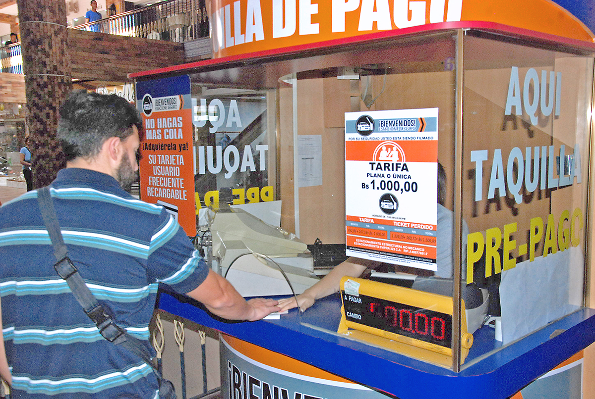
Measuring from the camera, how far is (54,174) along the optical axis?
208 inches

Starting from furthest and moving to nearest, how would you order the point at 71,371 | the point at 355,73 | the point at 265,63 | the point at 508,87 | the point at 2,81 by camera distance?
1. the point at 2,81
2. the point at 355,73
3. the point at 265,63
4. the point at 508,87
5. the point at 71,371

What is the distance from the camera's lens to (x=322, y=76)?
326cm

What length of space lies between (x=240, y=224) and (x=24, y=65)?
4200 mm

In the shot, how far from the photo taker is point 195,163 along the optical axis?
9.00 feet

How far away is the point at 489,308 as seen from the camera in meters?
1.81

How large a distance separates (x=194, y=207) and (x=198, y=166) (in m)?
0.26

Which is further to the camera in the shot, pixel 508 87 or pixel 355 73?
pixel 355 73

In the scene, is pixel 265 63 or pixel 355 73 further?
pixel 355 73

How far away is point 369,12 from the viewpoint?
198 centimetres

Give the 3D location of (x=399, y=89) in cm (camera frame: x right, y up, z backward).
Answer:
(63, 68, -302)

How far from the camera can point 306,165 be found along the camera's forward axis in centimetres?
350

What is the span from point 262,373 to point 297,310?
0.32m

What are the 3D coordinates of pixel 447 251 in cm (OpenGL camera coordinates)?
(50, -17, -162)

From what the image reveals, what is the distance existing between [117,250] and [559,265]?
1.63 meters

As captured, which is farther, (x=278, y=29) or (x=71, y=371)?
(x=278, y=29)

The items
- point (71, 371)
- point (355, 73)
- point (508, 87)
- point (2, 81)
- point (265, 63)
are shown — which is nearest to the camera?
point (71, 371)

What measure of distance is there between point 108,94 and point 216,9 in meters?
1.31

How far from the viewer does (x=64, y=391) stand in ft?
4.42

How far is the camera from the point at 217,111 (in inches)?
118

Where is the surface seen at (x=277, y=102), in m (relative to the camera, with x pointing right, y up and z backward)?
(-0.14, 0.68, -3.39)

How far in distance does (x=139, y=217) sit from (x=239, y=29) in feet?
4.62

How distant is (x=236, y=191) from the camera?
3.11 meters
